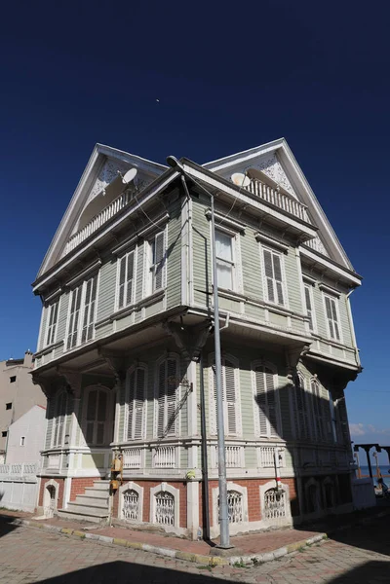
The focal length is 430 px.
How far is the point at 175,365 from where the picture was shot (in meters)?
13.3

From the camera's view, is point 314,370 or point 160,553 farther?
point 314,370

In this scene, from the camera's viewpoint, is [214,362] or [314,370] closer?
[214,362]

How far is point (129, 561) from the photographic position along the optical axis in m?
9.23

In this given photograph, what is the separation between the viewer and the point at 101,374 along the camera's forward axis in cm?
1856

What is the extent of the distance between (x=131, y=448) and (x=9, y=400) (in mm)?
32089

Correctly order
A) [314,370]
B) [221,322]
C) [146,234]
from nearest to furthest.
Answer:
[221,322], [146,234], [314,370]

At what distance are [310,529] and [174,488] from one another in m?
4.52

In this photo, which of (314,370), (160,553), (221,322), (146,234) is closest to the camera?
(160,553)

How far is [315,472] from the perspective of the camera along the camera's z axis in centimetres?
1531

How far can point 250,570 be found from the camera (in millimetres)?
8609

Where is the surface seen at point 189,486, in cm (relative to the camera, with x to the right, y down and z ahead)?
(-14, 515, 1137)

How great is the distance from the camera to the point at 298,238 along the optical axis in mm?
17328

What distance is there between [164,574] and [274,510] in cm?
595

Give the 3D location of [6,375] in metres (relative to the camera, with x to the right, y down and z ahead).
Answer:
(-18.63, 8.23, 42.41)

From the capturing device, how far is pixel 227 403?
43.2 feet

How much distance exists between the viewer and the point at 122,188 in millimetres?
18312

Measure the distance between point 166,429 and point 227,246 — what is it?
20.8 ft

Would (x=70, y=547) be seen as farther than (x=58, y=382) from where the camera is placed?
No

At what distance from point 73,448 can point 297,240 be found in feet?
40.0

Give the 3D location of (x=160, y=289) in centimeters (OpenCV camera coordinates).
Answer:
(-110, -8, 1370)

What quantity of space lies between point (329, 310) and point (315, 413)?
5247mm

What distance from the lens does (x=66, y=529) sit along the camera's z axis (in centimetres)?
1329
